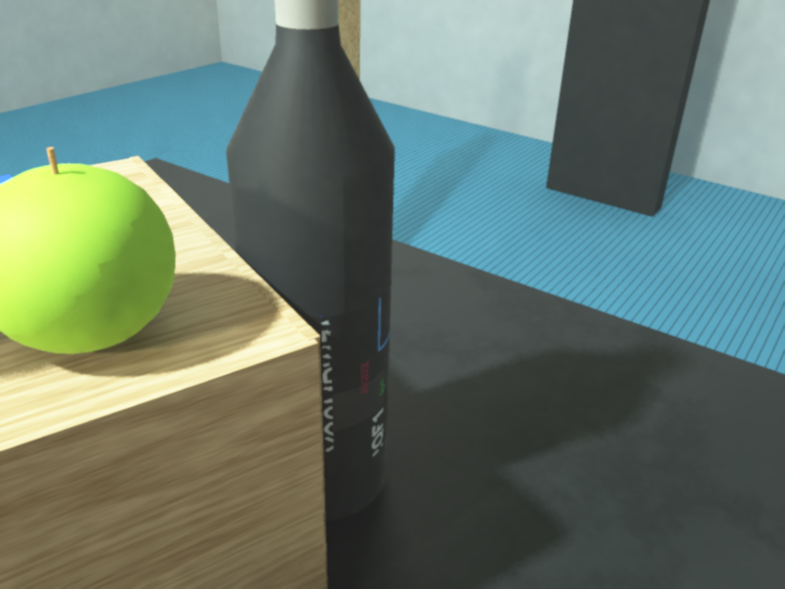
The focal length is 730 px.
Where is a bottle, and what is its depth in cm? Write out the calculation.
Location: (323, 231)
Endpoints: (243, 260), (391, 260)
Apparent size = 391 - 243 = 148 px
True size ≈ 7.9 cm
Distance = focal length × true size / apparent size = 730 × 7.9 / 148 = 39.0 cm
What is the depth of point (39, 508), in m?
0.28
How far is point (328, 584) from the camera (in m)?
0.43
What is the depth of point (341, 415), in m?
0.43
